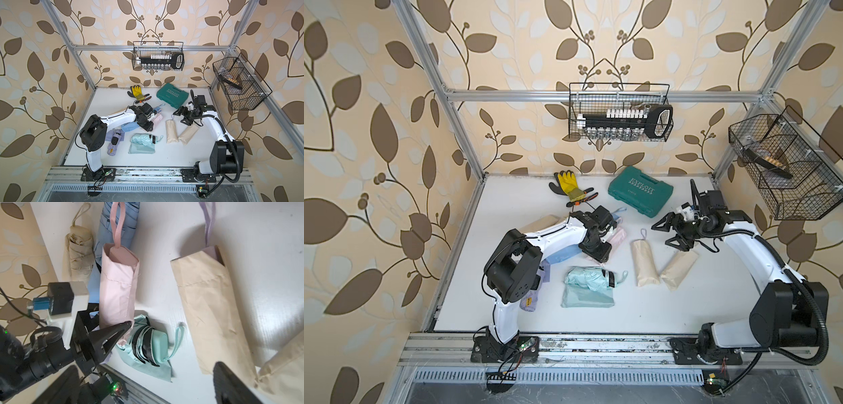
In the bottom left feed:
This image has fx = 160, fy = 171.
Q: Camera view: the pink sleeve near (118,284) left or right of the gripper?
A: Left.
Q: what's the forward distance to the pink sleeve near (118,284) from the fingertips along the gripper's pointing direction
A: 14.7 centimetres ahead.
